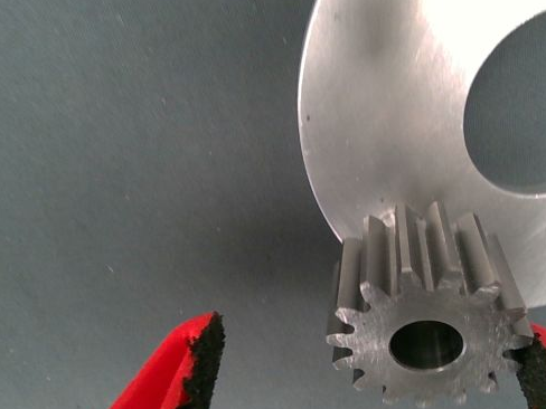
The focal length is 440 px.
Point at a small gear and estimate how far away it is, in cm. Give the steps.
Position in the image: (429, 316)
Edge pixels: (326, 340), (511, 274)
Span in pixels = √((511 − 326)² + (340 − 274)²) = 196 px
Actual span ≈ 3.9 cm
Depth = focal length × actual span / span in pixels = 440 × 3.9 / 196 = 8.8 cm
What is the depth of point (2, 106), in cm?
10.8
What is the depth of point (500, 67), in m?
0.113
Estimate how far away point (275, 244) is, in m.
0.134
